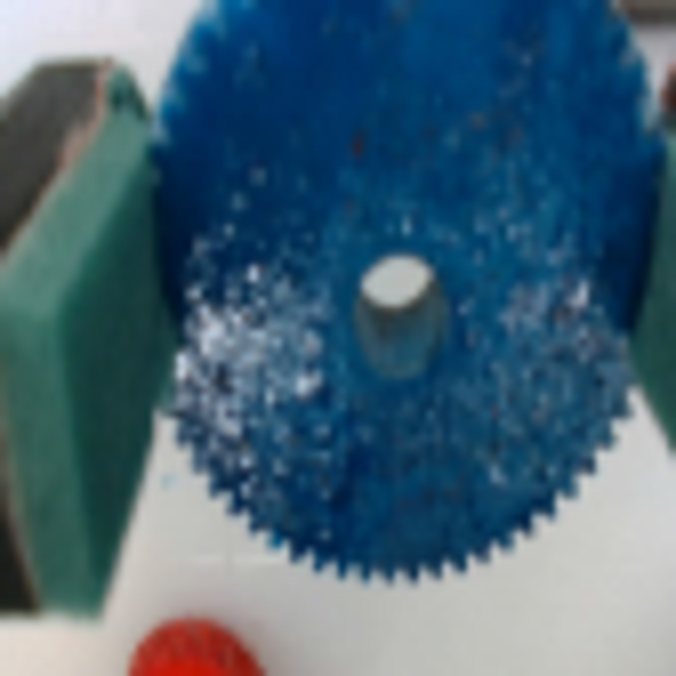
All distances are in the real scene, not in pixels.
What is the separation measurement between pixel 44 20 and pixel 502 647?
0.466 meters

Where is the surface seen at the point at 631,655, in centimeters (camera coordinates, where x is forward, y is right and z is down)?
(38.7, 20.9, 22.9)

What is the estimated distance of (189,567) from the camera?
0.340 metres

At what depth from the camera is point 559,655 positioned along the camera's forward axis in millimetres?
378

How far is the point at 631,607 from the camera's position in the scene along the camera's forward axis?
14.72 inches

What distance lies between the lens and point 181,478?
31.8 centimetres

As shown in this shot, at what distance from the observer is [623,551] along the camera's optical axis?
1.182ft

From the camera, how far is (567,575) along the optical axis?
1.178ft

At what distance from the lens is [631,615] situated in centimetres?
37.6

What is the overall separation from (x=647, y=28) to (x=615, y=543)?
0.985ft

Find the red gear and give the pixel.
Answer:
(189, 655)

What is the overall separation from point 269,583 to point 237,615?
0.033 meters

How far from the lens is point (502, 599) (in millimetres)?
357

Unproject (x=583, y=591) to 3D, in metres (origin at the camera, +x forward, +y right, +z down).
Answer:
(0.364, 0.158, 0.166)

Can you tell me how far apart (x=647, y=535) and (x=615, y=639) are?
0.284ft

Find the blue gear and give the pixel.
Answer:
(398, 301)
